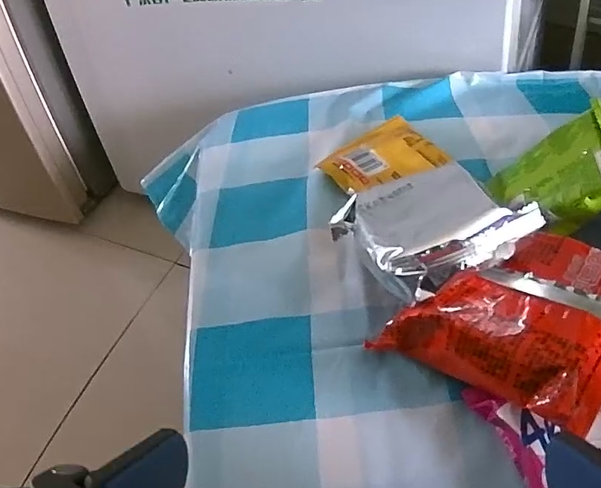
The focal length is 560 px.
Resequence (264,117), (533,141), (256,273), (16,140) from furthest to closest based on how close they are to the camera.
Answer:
1. (16,140)
2. (264,117)
3. (533,141)
4. (256,273)

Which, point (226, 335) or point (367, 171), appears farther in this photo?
point (367, 171)

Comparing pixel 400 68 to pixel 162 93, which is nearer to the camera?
pixel 400 68

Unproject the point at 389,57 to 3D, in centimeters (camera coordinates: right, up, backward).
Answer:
(7.1, 15.7, -44.4)

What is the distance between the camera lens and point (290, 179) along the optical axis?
34.1 cm

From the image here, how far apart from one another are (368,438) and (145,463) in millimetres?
120

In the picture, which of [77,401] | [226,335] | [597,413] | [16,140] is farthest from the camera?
[16,140]

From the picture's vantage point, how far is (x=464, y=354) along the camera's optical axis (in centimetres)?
20.2

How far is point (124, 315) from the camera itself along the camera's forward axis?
0.67m

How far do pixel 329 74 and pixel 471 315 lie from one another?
0.34 m

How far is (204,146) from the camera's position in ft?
1.29

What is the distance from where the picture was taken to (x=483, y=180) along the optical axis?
312 mm

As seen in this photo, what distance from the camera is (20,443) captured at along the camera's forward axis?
1.858 ft

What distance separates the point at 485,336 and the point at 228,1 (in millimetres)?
400

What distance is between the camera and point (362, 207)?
0.815ft

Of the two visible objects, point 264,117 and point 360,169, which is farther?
point 264,117

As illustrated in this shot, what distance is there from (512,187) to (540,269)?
7.8 cm

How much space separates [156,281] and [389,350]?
0.51 metres

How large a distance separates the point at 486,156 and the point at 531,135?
0.04 m

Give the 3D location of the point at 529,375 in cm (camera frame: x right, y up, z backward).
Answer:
(8.0, -4.6, -18.1)

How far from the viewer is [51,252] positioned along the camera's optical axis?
2.535ft

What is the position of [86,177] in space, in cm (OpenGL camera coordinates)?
(-32.0, 10.4, -78.7)

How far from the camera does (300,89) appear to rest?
511mm
